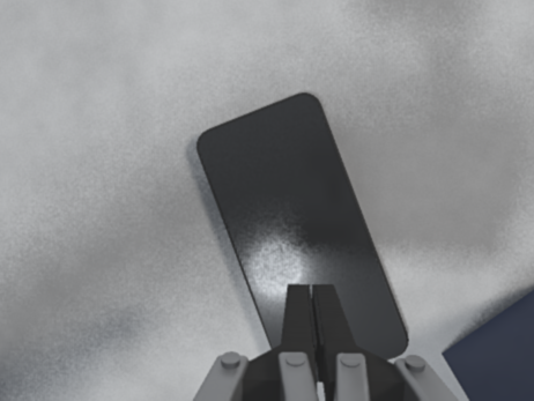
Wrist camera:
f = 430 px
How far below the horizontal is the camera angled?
80°
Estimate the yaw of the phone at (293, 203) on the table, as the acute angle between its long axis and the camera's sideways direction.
69°
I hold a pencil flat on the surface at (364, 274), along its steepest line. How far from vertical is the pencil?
90°
